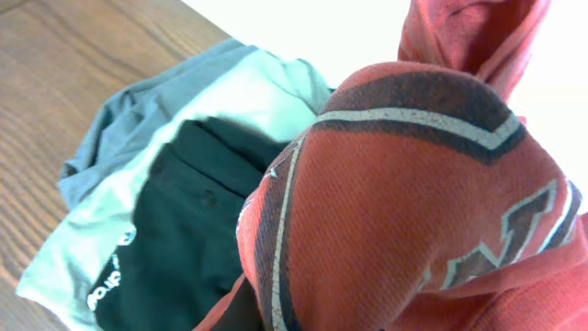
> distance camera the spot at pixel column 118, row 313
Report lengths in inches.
8.3 inches
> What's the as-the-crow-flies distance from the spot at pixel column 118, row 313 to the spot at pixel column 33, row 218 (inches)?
5.6 inches
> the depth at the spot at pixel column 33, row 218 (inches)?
10.7 inches
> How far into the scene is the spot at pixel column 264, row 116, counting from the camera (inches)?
10.3 inches
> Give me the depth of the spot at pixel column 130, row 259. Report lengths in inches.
8.7 inches
